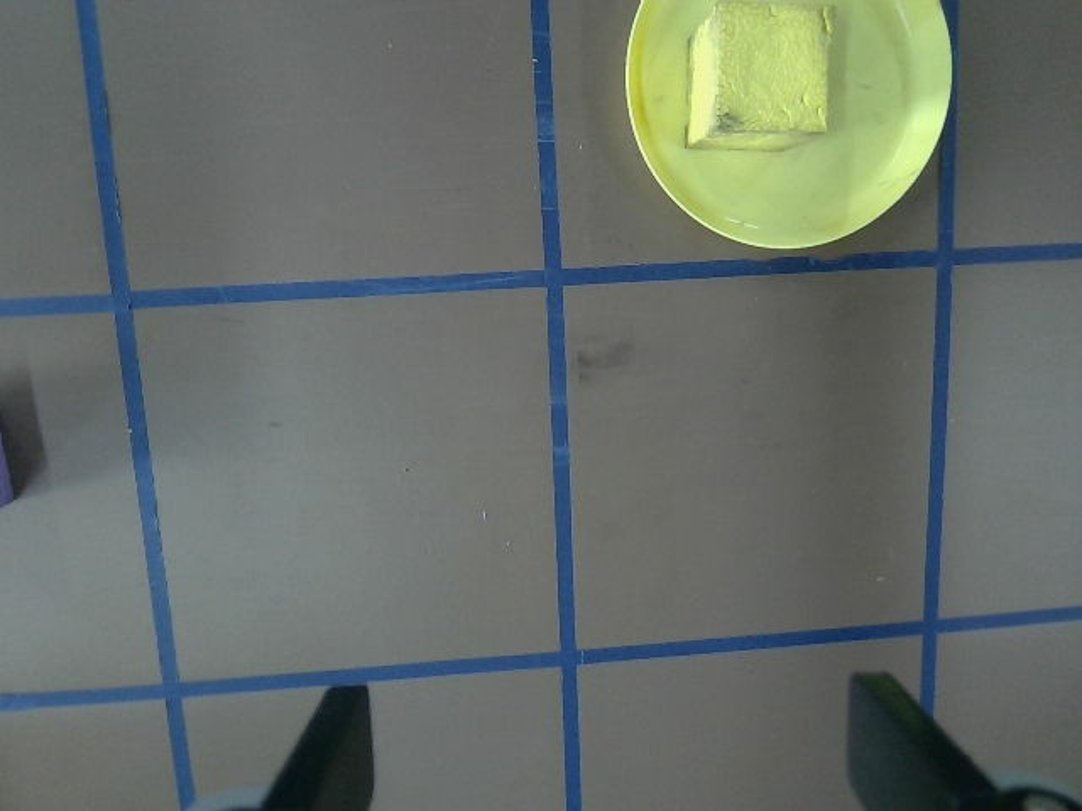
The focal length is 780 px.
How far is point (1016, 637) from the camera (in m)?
0.517
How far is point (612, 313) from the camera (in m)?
0.459
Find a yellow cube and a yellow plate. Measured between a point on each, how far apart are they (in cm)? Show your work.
Yellow cube: pixel (761, 54), depth ~ 38.0 cm
Yellow plate: pixel (805, 195), depth ~ 45.4 cm
Gap across the image ~ 6.7 cm
Depth gap = 45.4 - 38.0 = 7.4 cm
Distance = sqrt(gap across the image**2 + depth gap**2) = sqrt(6.7**2 + 7.4**2) = 10.0 cm
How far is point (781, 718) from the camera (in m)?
0.513
